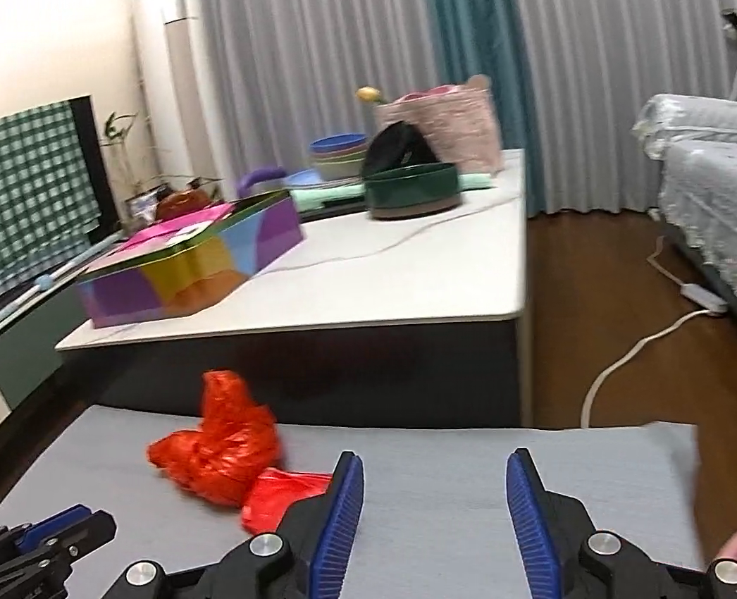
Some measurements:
Q1. How far does the camera sit from the spot at x=719, y=88?
A1. 138.3 cm.

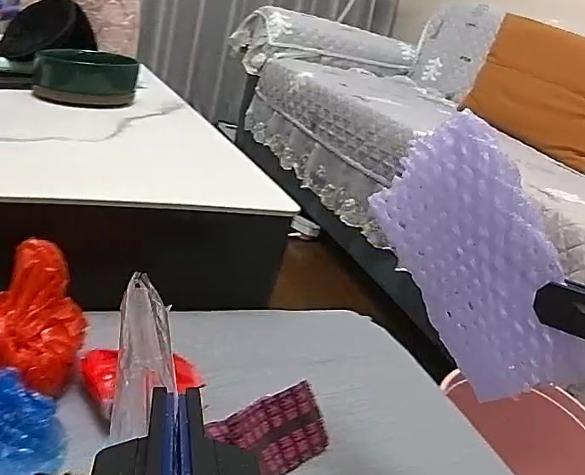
Q2. How far does the camera sit from the spot at x=190, y=67?
A2. 219.7 cm.

